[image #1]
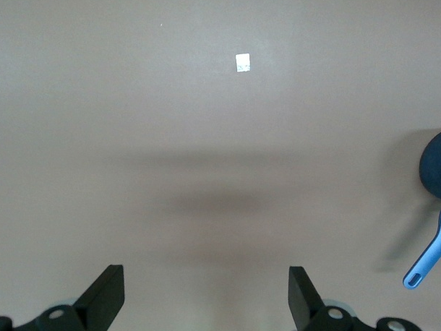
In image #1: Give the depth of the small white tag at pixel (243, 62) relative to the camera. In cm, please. 51.4
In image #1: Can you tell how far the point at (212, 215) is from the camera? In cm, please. 58.8
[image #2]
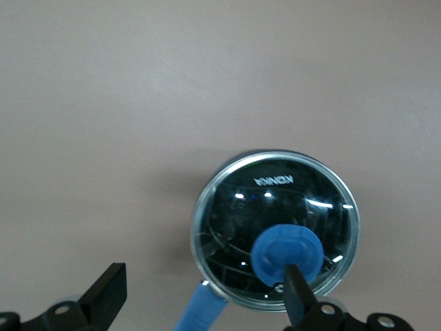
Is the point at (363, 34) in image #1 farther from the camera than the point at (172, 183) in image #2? Yes.
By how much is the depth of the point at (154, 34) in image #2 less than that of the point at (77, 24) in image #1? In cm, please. 18.2
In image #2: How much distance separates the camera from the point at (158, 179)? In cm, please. 34.8
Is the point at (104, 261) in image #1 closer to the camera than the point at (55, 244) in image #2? No.
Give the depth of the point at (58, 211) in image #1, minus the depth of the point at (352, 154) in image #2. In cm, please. 24.4
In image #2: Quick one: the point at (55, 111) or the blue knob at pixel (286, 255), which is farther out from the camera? point at (55, 111)
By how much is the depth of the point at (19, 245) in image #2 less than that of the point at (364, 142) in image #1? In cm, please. 18.8
